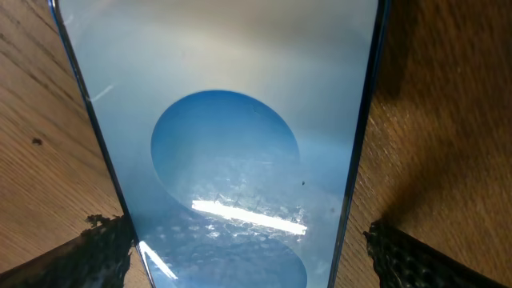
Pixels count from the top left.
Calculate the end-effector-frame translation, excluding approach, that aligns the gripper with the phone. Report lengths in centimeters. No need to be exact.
left: 1 cm, up: 6 cm

